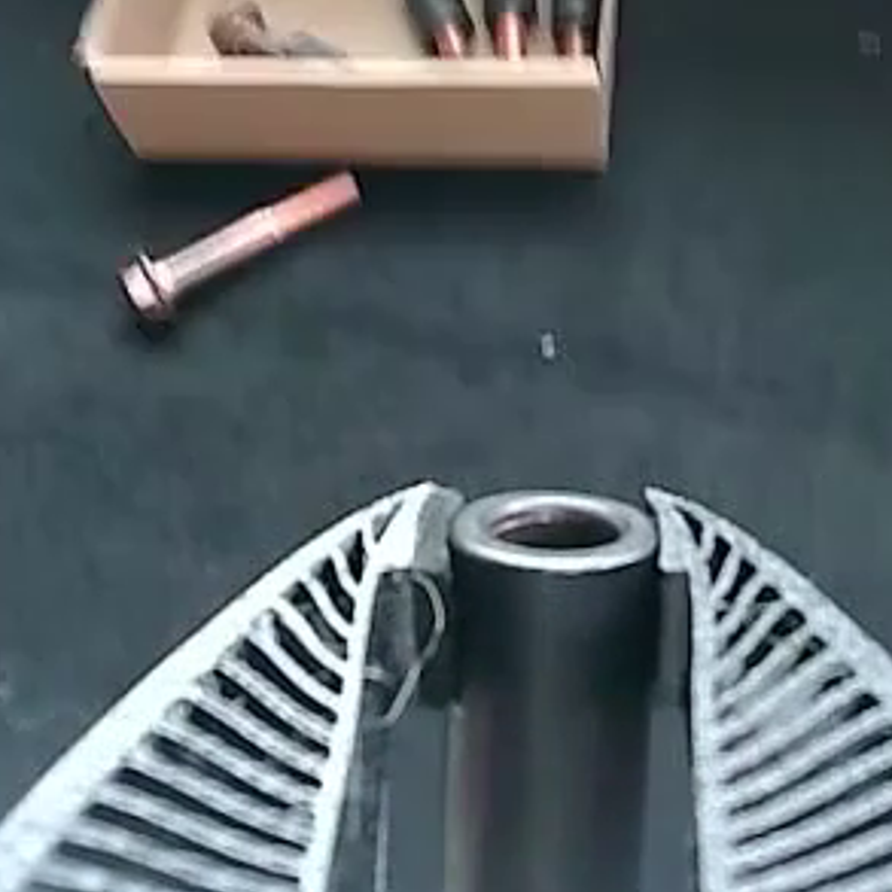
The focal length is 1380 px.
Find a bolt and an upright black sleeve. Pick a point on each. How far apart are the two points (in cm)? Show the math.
Bolt: pixel (242, 248), depth ≈ 42.1 cm
Upright black sleeve: pixel (555, 741), depth ≈ 12.5 cm
Difference in the image plane ≈ 11.6 cm
Depth difference = 42.1 − 12.5 = 29.6 cm
Total distance = √(difference in the image plane² + depth difference²) = √(11.6² + 29.6²) = 31.8 cm
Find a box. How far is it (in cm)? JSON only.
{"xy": [348, 111], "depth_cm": 42.4}
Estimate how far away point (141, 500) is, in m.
0.385
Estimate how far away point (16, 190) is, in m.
0.441
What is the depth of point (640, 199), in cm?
43.6
